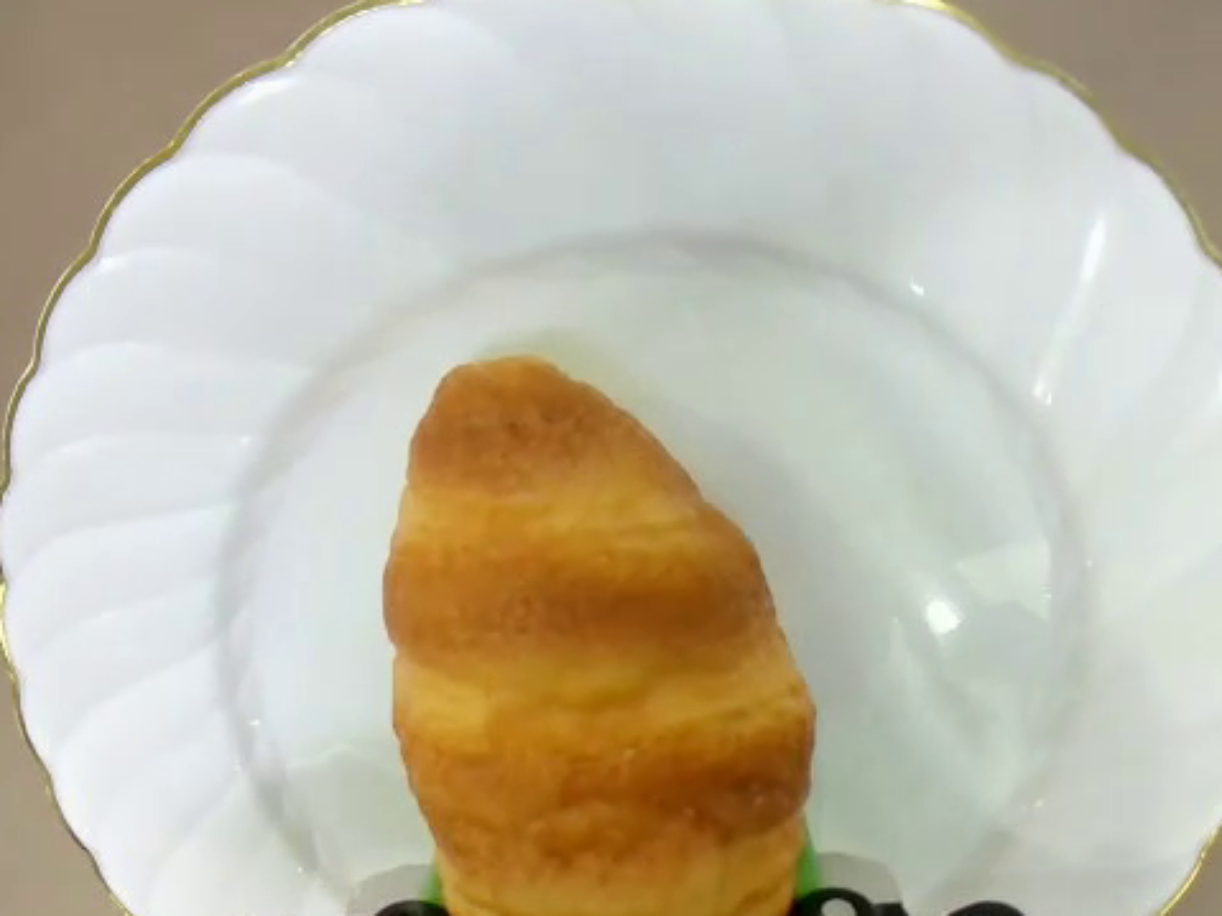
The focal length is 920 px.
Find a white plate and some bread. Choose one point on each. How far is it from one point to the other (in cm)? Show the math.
White plate: pixel (942, 343), depth: about 11.7 cm
Bread: pixel (608, 713), depth: about 10.0 cm
Difference in the image plane: about 6.5 cm
Depth difference = 11.7 - 10.0 = 1.7 cm
Straight-line distance = sqrt(difference in the image plane^2 + depth difference^2) = sqrt(6.5^2 + 1.7^2) = 6.7 cm
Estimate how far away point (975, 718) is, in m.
0.141
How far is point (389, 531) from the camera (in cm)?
13.3
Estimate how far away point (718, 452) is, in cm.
12.7
